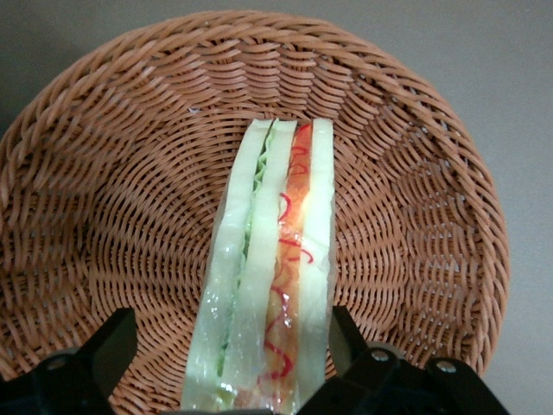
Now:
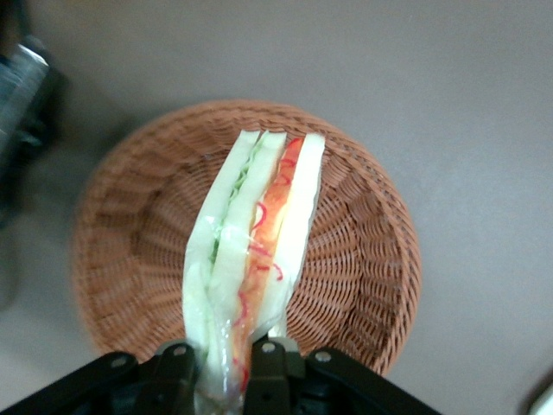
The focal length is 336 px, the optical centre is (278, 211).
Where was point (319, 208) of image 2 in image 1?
[353, 188]
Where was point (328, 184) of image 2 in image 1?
[367, 154]
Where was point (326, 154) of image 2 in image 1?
[374, 102]
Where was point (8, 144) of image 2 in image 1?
out of view
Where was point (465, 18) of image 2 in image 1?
out of view
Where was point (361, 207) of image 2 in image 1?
[416, 185]
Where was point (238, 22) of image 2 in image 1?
out of view
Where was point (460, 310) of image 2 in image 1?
[528, 326]
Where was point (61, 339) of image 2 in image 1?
out of view
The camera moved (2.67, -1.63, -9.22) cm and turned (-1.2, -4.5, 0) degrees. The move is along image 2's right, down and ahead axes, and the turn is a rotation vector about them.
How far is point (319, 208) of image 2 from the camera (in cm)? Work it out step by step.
Match in image 1: (353, 188)
Lens distortion: small
With the camera's turn undone = (353, 188) rotated by (1.2, 4.5, 0) degrees = (381, 180)
Shift in x = 381 − 319 = 62 px
Pixels from centre = 381 − 278 = 103 px
Depth = (focal length × move right − pixels from centre × move ahead) ÷ shift = (336 × 2.67 − 103 × (-9.22)) ÷ 62 = (897.12 − (-949.66)) ÷ 62 = 1846.78 ÷ 62 = 29.8 cm
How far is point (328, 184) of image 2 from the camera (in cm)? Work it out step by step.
Match in image 1: (367, 154)
Lens distortion: small
With the camera's turn undone = (367, 154) rotated by (1.2, 4.5, 0) degrees = (396, 145)
Shift in x = 396 − 328 = 68 px
Pixels from centre = 396 − 278 = 118 px
Depth = (focal length × move right − pixels from centre × move ahead) ÷ shift = (336 × 2.67 − 118 × (-9.22)) ÷ 68 = (897.12 − (-1087.96)) ÷ 68 = 1985.08 ÷ 68 = 29.2 cm
